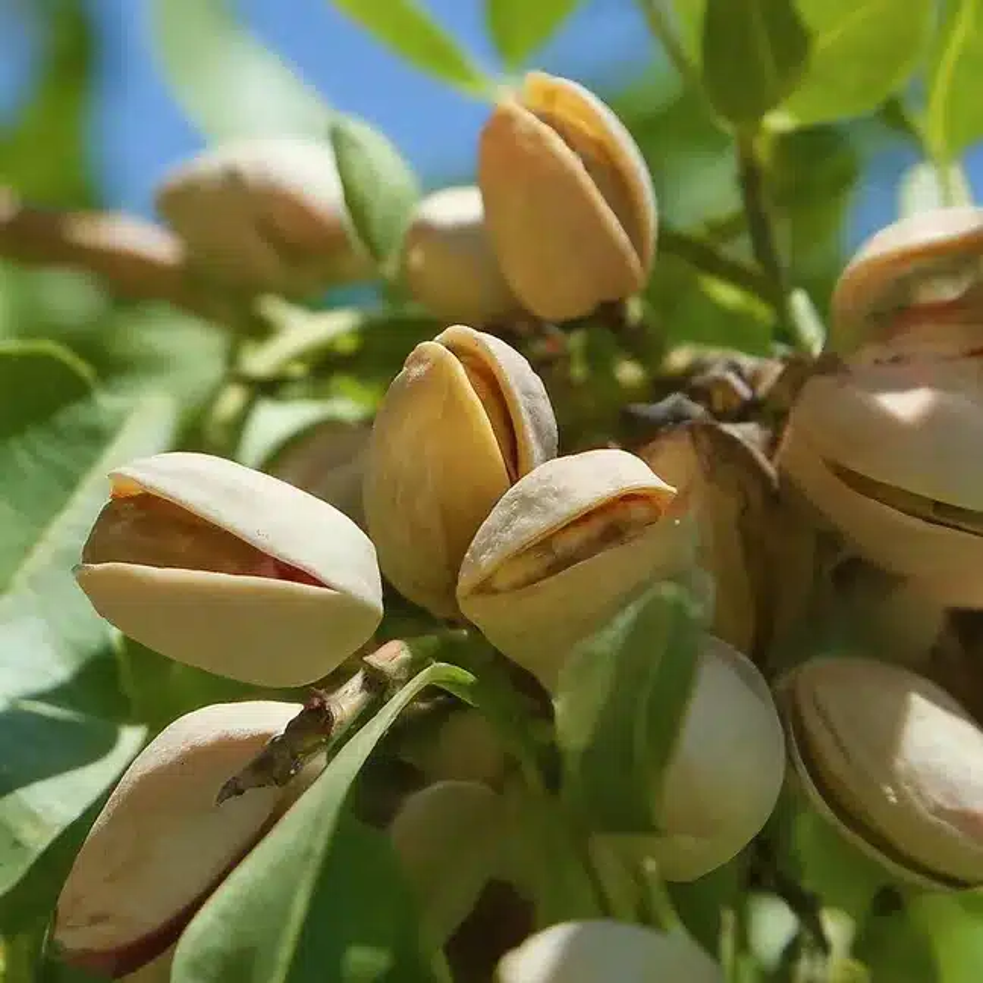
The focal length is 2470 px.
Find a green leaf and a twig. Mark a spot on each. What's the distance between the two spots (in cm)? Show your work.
Green leaf: pixel (628, 707), depth ≈ 14.9 cm
Twig: pixel (323, 721), depth ≈ 15.4 cm
Difference in the image plane ≈ 1.9 cm
Depth difference = 15.4 − 14.9 = 0.5 cm
Straight-line distance = √(difference in the image plane² + depth difference²) = √(1.9² + 0.5²) = 2.0 cm
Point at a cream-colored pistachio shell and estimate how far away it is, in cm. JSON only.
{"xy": [237, 601], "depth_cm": 16.2}
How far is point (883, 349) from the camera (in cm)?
18.3
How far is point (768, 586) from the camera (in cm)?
18.1
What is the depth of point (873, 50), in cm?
20.4
